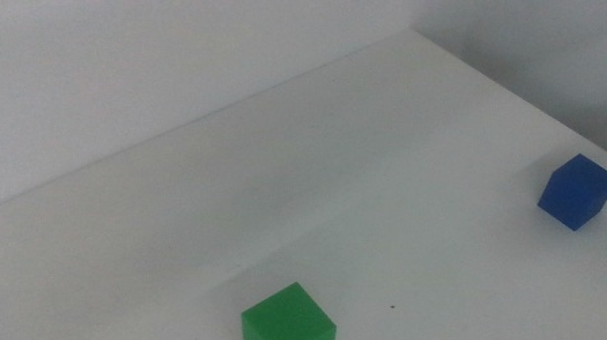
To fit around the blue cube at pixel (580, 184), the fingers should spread 6.0 centimetres.
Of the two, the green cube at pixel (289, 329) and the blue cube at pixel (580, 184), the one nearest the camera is the green cube.
